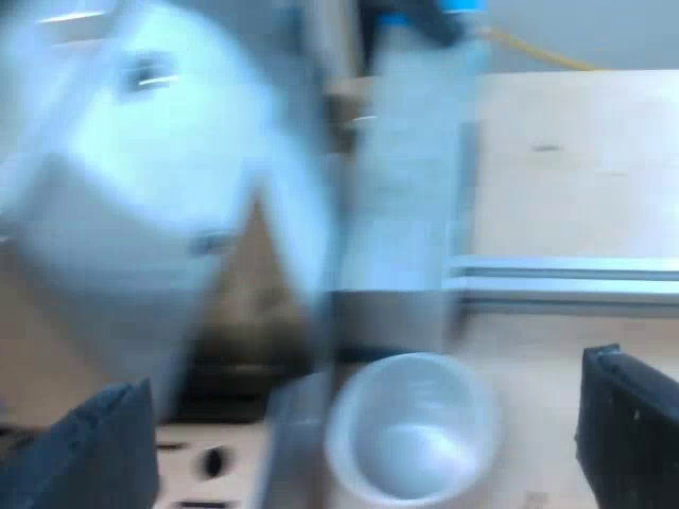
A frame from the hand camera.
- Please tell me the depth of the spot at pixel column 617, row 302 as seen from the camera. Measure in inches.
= 17.7
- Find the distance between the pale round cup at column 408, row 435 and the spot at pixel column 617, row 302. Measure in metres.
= 0.180
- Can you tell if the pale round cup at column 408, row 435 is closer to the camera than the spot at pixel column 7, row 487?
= Nope
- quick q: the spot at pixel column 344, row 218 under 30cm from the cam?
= Nope
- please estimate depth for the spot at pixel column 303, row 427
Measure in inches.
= 15.1
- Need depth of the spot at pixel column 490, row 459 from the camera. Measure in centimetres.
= 41.0
